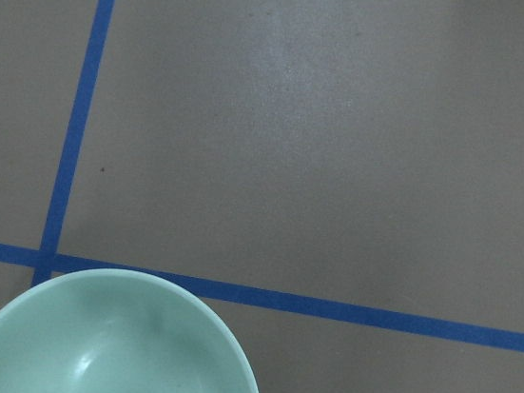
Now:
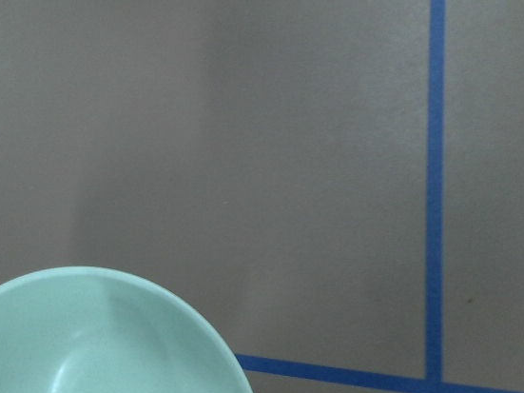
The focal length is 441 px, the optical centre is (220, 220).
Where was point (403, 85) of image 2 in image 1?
out of view
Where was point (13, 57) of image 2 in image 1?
out of view
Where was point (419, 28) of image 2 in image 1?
out of view
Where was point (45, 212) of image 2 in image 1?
out of view
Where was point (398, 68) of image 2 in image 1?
out of view
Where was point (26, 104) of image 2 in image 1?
out of view
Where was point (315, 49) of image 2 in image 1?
out of view
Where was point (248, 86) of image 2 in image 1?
out of view
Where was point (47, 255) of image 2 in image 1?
out of view
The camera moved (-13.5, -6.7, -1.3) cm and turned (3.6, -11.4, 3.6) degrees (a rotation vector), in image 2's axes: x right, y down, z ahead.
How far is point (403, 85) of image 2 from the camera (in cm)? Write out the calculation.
Same point in image 1: out of view, so can't triangulate
Estimated depth ~ 30.9 cm
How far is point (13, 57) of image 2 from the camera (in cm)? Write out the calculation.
Same point in image 1: out of view, so can't triangulate
Estimated depth ~ 38.4 cm
